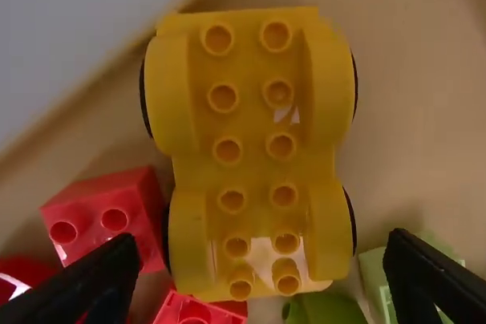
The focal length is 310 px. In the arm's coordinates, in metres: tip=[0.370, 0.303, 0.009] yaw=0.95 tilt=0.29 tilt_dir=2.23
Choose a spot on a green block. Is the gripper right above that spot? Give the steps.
Green block: at (317, 307)
Where the gripper would land: (260, 237)
Error right in the picture ≈ 0.024 m
Error up in the picture ≈ -0.041 m
Picture right, in the arm's axes = (cos(yaw), sin(yaw)) = (cos(0.95), sin(0.95)) = (0.582, 0.813)
Picture up, in the arm's axes = (-sin(yaw), cos(yaw)) = (-0.813, 0.582)
Move = error right × picture right + error up × picture up = 0.024 × (0.582, 0.813) + (-0.041) × (-0.813, 0.582) = (0.047, -0.004) m
Goal = tip + move = (0.370, 0.303) + (0.047, -0.004) = (0.417, 0.299) m
Length of the move = √(0.047² + (-0.004)²) = 0.047 m
Lined up (within 0.02 m)? 0.047 ≥ 0.02, so no
